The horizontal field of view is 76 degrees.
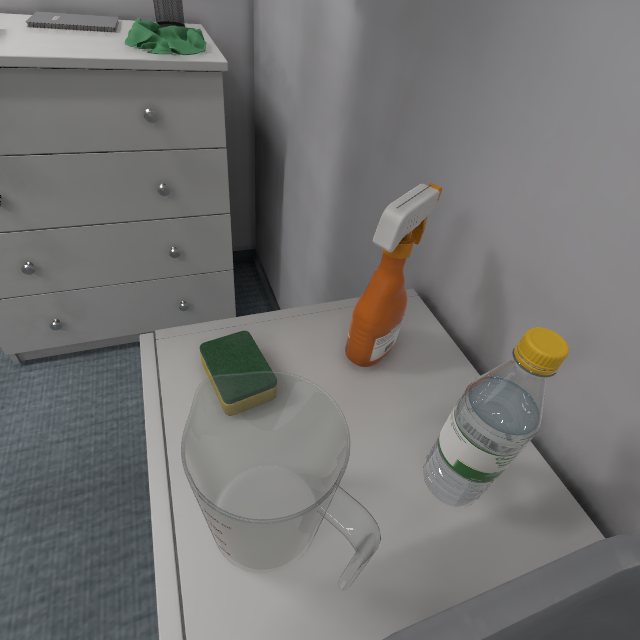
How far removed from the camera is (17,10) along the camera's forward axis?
1154 mm

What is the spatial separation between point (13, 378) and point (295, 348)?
1329mm

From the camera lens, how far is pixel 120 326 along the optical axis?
1457 mm

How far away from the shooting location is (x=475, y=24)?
47.8cm

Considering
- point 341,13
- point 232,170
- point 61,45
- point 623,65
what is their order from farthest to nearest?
point 232,170 > point 61,45 > point 341,13 > point 623,65

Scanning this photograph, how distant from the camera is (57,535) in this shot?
1074 millimetres

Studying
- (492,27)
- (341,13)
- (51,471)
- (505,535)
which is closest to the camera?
(505,535)

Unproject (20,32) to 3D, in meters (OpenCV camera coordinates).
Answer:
(-0.735, -0.706, 1.010)

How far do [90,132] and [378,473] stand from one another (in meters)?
1.067

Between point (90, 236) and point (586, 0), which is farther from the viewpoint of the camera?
point (90, 236)

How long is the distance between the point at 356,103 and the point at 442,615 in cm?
79.9

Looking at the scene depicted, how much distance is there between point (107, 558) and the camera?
1.048 meters

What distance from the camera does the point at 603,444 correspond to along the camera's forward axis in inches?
16.23

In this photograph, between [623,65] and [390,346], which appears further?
[390,346]

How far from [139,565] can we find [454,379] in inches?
38.42

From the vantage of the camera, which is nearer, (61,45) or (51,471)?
(61,45)

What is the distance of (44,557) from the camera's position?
1.036 metres

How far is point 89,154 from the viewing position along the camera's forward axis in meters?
1.055

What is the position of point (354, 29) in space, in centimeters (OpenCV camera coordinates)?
(6.2, -52.4, 74.2)

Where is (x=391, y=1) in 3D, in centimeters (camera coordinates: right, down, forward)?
(10.8, -48.3, 62.4)

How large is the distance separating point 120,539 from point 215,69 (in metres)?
1.225

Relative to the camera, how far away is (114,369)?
1.469 m

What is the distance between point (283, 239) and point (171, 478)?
3.720 ft
